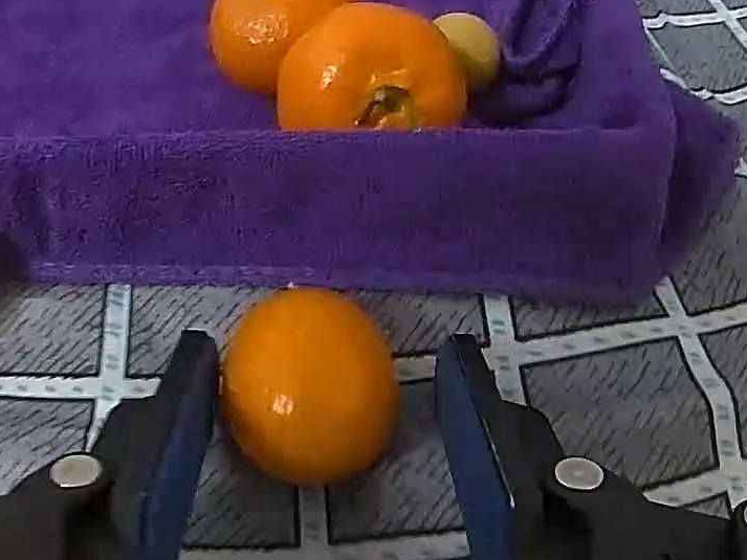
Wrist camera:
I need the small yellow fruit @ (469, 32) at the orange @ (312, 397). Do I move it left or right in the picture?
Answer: left
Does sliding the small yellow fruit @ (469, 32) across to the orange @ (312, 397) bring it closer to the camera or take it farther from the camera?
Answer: closer
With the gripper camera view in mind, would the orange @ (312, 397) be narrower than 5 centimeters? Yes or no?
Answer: yes
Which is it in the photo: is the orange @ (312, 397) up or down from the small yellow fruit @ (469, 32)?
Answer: down
